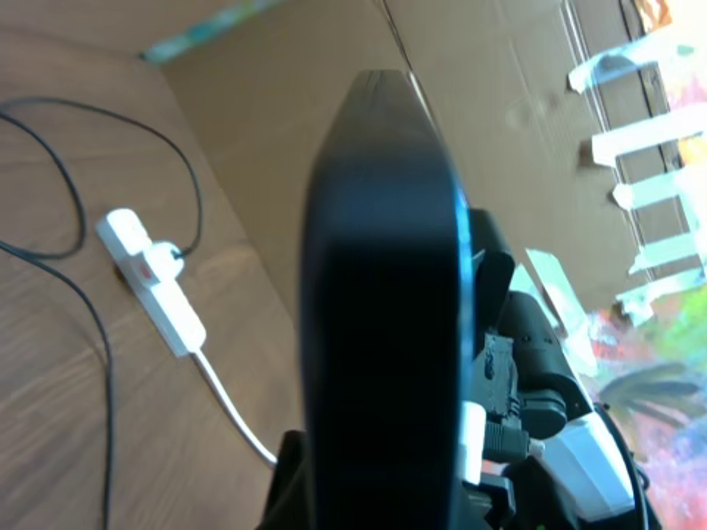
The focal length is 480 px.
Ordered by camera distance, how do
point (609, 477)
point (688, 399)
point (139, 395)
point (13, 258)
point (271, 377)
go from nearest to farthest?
point (609, 477)
point (13, 258)
point (139, 395)
point (271, 377)
point (688, 399)

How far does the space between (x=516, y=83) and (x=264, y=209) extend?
0.560 meters

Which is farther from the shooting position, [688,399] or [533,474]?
[688,399]

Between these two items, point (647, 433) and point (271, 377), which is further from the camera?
point (647, 433)

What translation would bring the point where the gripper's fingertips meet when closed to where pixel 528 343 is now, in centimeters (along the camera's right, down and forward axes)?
(9.6, 1.2, 17.6)

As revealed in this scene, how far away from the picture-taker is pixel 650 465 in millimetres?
1086

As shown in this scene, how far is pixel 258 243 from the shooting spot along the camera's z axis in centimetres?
104.7

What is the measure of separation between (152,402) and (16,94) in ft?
1.308

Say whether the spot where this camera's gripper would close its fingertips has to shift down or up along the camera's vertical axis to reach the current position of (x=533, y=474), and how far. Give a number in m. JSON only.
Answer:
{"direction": "down", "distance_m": 0.152}

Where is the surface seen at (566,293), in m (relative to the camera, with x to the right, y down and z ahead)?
(0.453, 0.061, 0.985)

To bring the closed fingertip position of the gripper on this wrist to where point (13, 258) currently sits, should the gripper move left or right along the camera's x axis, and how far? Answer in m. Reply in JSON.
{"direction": "left", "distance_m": 0.344}

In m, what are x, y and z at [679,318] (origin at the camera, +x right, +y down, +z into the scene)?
(0.700, 0.115, 0.969)

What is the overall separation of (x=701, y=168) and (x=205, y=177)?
38.12 inches

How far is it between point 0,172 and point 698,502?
4.925ft

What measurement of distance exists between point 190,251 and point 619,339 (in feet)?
2.917

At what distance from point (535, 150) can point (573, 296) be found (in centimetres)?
32.1

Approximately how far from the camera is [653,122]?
0.860 m

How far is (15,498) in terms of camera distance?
410 millimetres

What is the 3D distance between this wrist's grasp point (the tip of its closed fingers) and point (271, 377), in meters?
0.823

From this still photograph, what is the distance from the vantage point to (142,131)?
81.5 centimetres

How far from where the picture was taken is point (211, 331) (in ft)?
2.509

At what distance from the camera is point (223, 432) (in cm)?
69.3

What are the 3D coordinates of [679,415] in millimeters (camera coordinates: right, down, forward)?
(752, 348, 1039)

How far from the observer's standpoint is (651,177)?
889 millimetres

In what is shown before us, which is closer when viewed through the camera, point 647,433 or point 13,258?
point 13,258

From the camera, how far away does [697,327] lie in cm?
97.0

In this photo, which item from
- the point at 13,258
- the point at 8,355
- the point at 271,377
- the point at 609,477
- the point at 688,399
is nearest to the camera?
the point at 609,477
